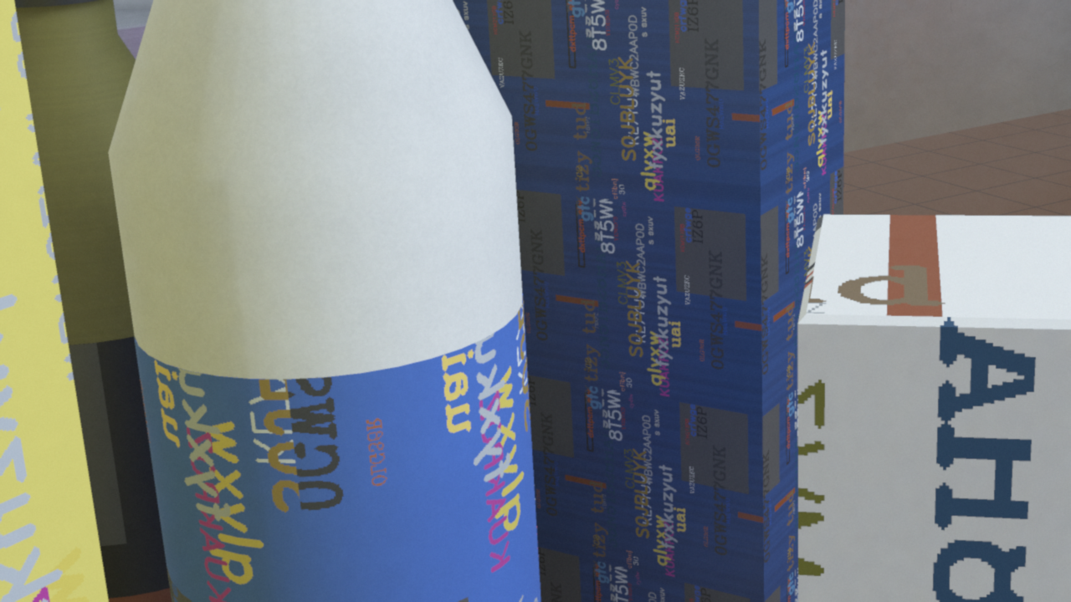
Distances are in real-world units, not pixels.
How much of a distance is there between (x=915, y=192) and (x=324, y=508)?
2.385ft

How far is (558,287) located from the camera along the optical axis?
0.401 meters

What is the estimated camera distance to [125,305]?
0.363m

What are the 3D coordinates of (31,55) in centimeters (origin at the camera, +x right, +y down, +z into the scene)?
(-11.6, -5.6, 36.3)

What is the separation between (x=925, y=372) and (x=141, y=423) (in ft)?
0.817

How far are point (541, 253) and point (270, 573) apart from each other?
0.450ft

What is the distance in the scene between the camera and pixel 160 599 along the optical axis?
1.266 feet

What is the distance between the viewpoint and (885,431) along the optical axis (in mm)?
165

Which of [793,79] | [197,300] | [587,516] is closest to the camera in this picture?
[197,300]

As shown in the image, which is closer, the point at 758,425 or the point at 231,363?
the point at 231,363

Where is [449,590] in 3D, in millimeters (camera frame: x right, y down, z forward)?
(-16, 55, 297)

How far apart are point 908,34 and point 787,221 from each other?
2560mm

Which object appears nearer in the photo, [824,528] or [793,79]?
[824,528]

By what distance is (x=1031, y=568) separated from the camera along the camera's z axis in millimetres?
167

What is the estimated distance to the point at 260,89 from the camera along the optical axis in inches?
10.48

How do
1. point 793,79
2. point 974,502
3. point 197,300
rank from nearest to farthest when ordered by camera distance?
1. point 974,502
2. point 197,300
3. point 793,79

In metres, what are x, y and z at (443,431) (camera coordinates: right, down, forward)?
(-0.017, 0.024, 0.288)

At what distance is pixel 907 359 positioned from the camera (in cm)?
16.2

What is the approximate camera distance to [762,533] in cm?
39.0

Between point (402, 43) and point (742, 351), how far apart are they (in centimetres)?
13.9

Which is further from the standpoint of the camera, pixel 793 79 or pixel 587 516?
pixel 587 516

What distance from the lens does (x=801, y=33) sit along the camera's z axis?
371mm

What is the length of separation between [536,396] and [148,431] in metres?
0.132
